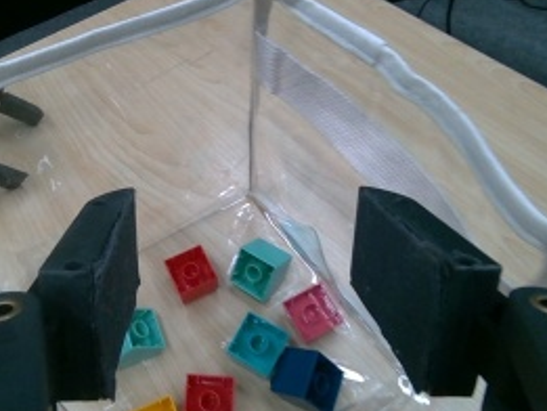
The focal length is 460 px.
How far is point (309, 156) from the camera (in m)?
0.423
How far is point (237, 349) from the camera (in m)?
0.309
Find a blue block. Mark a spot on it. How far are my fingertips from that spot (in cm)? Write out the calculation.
Where the fingertips would meet: pixel (242, 215), depth ≈ 11.2 cm
Blue block: pixel (307, 376), depth ≈ 28.3 cm
Ahead = object depth - fingertip depth = 28.3 - 11.2 = 17.1 cm
Right of the fingertips ≈ 5.4 cm
Down from the fingertips ≈ 11.0 cm
Distance = sqrt(ahead^2 + right^2 + down^2) = sqrt(17.1^2 + 5.4^2 + 11.0^2) = 21.0 cm
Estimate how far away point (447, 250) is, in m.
0.074
